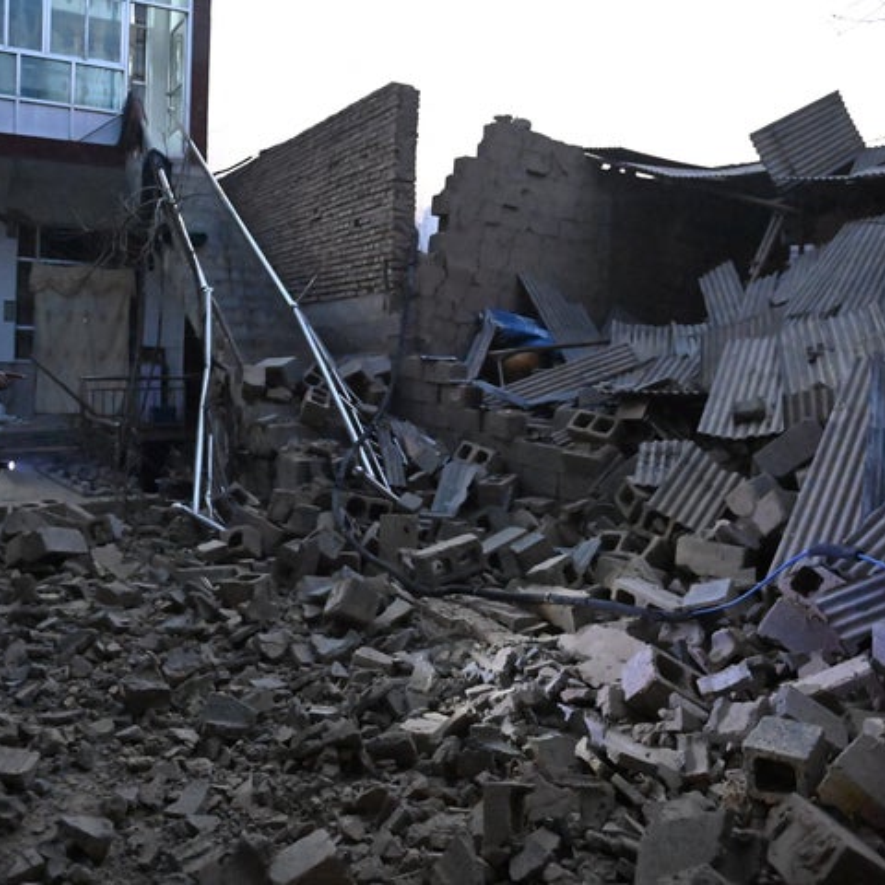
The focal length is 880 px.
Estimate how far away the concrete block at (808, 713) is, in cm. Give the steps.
Edges: (774, 694), (849, 741)
Actual size ≈ 37.1 cm
Apparent size = sqrt((849 - 774)^2 + (741 - 694)^2) = 89 px
Depth = focal length * actual size / apparent size = 880 * 37.1 / 89 = 366.8 cm
